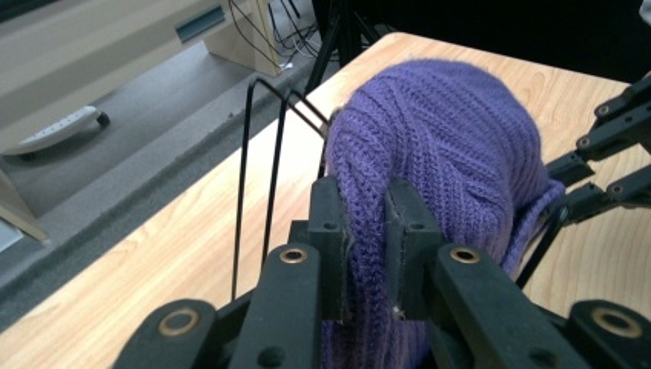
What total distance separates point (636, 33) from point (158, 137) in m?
1.659

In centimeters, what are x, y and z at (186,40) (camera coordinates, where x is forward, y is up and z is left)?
(123.6, 53.7, 52.0)

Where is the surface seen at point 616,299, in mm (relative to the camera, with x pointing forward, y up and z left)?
(248, -86, -218)

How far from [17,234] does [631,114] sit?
57.75 inches

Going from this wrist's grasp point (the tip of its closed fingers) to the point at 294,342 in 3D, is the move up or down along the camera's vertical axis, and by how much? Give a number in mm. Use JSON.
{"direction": "down", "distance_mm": 16}

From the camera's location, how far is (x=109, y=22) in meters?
1.029

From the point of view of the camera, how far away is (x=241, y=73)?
1.665 metres

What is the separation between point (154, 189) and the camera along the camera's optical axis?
48.25 inches

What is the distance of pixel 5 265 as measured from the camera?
105.9 centimetres

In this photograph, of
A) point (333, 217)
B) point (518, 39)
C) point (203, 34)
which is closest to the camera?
point (333, 217)

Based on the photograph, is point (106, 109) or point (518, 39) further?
point (106, 109)

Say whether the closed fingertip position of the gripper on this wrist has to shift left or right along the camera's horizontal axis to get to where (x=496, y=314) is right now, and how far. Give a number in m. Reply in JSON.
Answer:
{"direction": "right", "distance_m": 0.019}

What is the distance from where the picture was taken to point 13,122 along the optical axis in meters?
0.958

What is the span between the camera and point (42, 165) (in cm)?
140.1

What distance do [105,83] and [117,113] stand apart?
1.828 feet

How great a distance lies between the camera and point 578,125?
366mm

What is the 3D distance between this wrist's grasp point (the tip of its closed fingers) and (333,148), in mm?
22

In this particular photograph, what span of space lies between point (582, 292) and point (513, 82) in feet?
0.928

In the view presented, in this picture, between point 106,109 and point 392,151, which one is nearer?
point 392,151

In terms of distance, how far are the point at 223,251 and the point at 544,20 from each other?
1224 millimetres

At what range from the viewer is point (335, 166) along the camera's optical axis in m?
0.111

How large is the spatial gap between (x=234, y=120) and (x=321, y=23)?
565 mm

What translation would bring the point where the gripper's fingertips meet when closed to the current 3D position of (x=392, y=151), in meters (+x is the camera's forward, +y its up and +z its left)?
(-0.002, 0.019, -0.013)

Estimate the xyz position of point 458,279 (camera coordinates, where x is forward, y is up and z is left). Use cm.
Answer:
(6.4, -1.8, -2.5)

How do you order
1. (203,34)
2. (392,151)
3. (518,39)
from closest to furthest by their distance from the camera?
(392,151), (518,39), (203,34)

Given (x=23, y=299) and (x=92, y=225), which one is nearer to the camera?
(x=23, y=299)

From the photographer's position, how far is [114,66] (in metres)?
1.092
